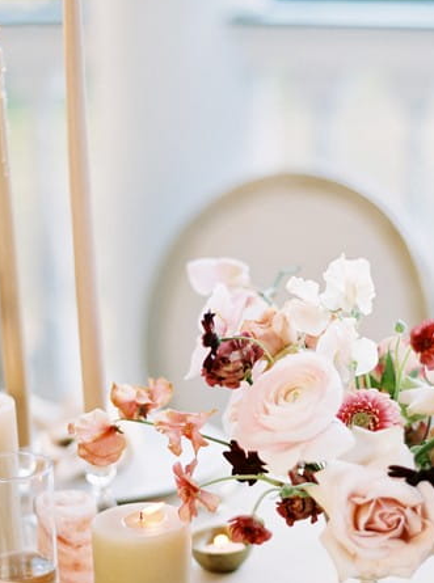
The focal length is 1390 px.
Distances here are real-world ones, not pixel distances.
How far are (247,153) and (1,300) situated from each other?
5.01ft

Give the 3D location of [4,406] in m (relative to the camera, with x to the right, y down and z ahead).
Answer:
(-0.20, 0.11, 1.29)

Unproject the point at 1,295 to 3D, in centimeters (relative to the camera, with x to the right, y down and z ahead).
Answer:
(-21, 0, 135)

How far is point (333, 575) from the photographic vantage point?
4.12ft

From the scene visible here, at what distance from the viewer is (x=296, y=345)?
3.61ft

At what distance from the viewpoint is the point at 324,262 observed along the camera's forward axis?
6.74ft

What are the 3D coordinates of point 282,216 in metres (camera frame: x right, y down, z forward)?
(0.10, -0.11, 2.07)

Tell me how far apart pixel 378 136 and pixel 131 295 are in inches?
175

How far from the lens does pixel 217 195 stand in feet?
6.90

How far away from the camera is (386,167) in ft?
19.2

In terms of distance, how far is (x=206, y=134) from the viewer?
2.75 metres

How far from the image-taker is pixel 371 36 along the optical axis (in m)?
2.62

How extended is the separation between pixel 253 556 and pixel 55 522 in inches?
8.1

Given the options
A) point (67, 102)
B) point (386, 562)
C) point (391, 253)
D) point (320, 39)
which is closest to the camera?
point (386, 562)

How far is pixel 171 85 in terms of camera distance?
271 cm

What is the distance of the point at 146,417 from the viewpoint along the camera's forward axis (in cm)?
110

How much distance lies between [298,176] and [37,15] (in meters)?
1.05

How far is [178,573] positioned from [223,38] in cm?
178

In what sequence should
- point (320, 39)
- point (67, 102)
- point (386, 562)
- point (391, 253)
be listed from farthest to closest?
point (320, 39) > point (391, 253) > point (67, 102) > point (386, 562)

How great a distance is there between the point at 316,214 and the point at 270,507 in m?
0.70

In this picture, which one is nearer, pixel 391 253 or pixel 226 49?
pixel 391 253

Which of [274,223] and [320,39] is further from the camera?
[320,39]

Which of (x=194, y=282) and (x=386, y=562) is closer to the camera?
(x=386, y=562)
